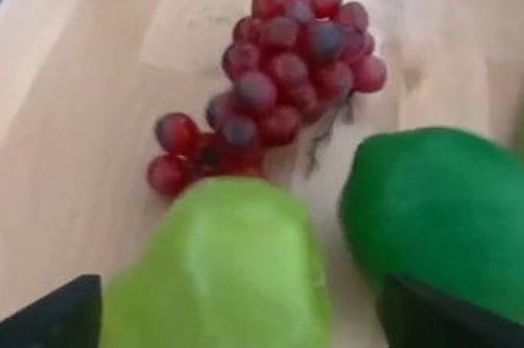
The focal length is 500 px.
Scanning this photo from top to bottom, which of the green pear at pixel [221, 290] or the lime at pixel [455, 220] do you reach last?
the green pear
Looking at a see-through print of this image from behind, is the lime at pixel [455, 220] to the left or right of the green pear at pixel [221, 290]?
left
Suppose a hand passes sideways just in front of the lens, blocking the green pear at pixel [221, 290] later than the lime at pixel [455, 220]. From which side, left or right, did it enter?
right
